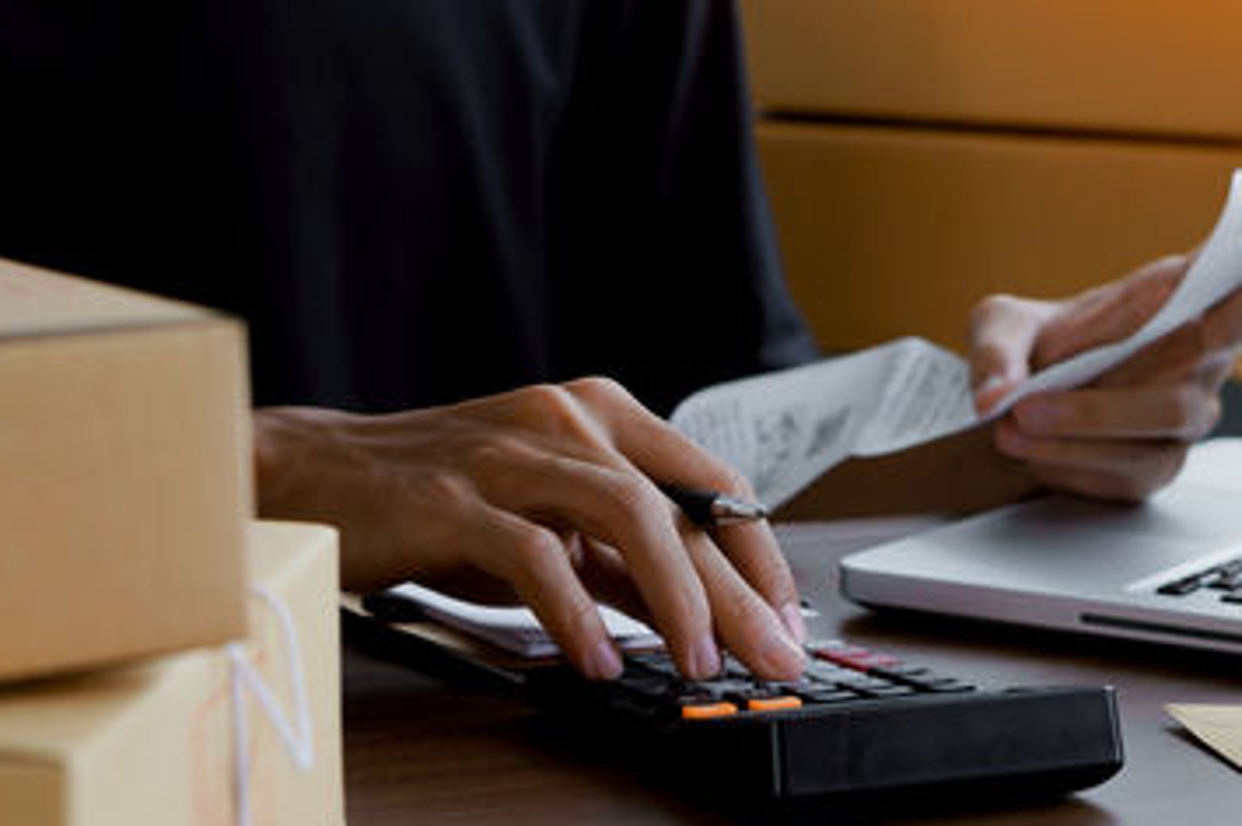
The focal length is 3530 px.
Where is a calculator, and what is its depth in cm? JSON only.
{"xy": [792, 726], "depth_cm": 88.2}
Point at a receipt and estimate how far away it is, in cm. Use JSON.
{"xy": [935, 376], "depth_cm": 129.4}
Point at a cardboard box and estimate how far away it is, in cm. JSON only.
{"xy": [1002, 222], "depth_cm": 183.4}
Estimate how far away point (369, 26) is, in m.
1.47
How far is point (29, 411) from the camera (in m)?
0.74
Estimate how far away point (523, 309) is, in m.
1.55
